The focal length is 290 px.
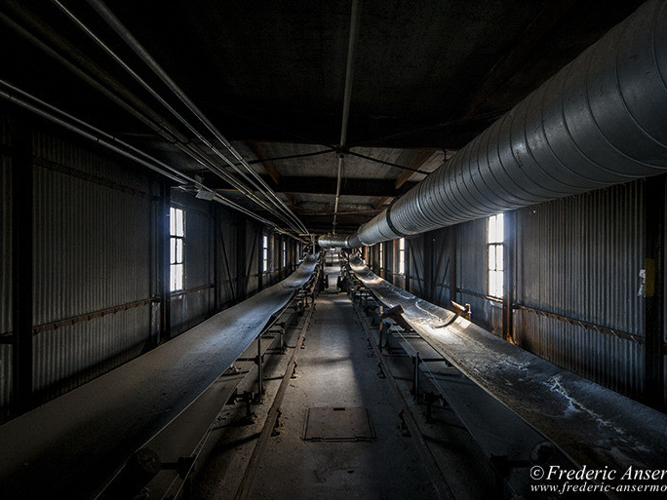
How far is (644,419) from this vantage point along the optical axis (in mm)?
1932

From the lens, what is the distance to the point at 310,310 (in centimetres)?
906

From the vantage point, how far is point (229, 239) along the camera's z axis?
8165 millimetres

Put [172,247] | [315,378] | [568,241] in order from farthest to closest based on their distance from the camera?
[172,247] > [315,378] > [568,241]

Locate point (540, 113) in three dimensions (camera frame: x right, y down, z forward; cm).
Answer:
(111, -73, 153)

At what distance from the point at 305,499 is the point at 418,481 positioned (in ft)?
3.23

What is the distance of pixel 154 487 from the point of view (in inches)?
92.5

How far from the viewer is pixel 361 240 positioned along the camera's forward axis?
821cm

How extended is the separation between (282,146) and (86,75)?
2463mm

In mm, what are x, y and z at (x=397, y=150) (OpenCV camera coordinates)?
(916, -1425, 4097)

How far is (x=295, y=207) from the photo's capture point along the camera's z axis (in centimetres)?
841

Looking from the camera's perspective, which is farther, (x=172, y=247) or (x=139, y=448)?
(x=172, y=247)

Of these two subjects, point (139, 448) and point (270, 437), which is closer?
point (139, 448)

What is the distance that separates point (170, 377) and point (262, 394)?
1.34m

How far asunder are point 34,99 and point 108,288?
258 cm

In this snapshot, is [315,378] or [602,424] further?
[315,378]

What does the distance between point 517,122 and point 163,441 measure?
3681mm

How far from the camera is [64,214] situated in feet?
9.78

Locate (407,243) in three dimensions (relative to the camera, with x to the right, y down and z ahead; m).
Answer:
(2.57, -0.24, 9.97)

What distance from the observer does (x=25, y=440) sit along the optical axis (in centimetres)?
201

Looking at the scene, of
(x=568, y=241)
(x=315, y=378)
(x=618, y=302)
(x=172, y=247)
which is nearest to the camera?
(x=618, y=302)

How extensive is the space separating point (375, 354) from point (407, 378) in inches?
39.0

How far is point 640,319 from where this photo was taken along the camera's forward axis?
2458 millimetres
